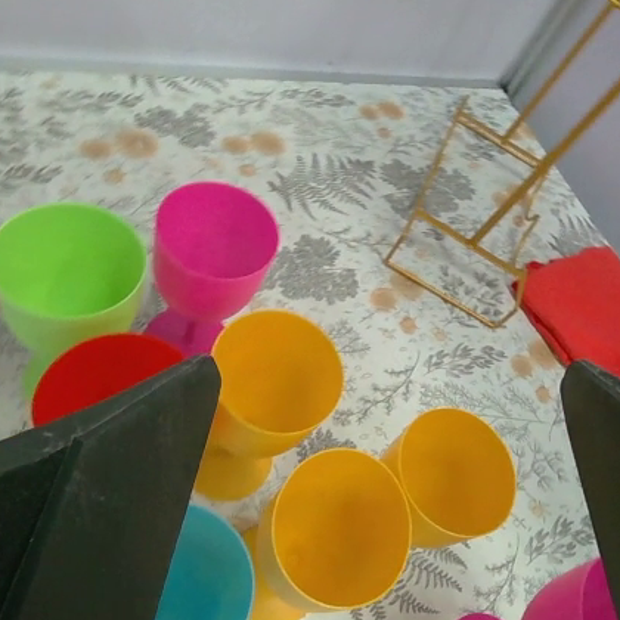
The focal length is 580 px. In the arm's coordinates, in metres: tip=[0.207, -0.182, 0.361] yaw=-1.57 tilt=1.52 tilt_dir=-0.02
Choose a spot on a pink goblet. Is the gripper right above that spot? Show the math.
Pink goblet: pixel (214, 231)
Where the gripper would land: (237, 540)
Error right in the picture ≈ -0.046 m
Error up in the picture ≈ 0.227 m
Picture right, in the arm's axes = (cos(yaw), sin(yaw)) = (cos(-1.57), sin(-1.57)) = (0.001, -1.000)
Picture up, in the arm's axes = (-sin(yaw), cos(yaw)) = (1.000, 0.001)
Move = error right × picture right + error up × picture up = -0.046 × (0.001, -1.000) + 0.227 × (1.000, 0.001) = (0.227, 0.046) m
Target = tip + move = (0.207, -0.182) + (0.227, 0.046) = (0.434, -0.136) m
Length of the move = √(0.227² + 0.046²) = 0.232 m
Lined up (within 0.02 m)? 0.232 ≥ 0.02, so no
